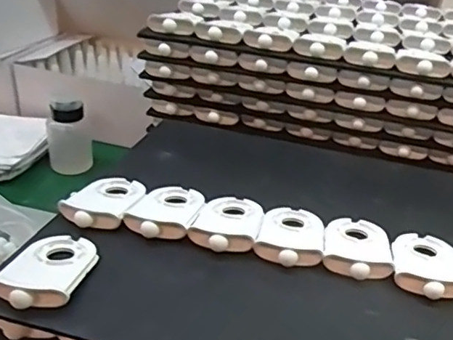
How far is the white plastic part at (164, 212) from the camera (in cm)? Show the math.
Edges: (125, 213), (198, 212)
Actual size ≈ 6.7 cm
Size in the image = √((198 − 125)² + (213 − 212)²) = 73 px
Focal length ≈ 550 px
Distance = focal length × actual size ÷ size in the image = 550 × 6.7 ÷ 73 = 50.5 cm
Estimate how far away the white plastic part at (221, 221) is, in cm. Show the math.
Edges: (188, 228), (260, 228)
Actual size ≈ 6.5 cm
Size in the image = 260 − 188 = 72 px
Distance = focal length × actual size ÷ size in the image = 550 × 6.5 ÷ 72 = 49.7 cm
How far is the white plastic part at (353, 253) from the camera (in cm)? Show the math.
Edges: (323, 256), (392, 256)
Actual size ≈ 6.1 cm
Size in the image = 392 − 323 = 69 px
Distance = focal length × actual size ÷ size in the image = 550 × 6.1 ÷ 69 = 48.6 cm
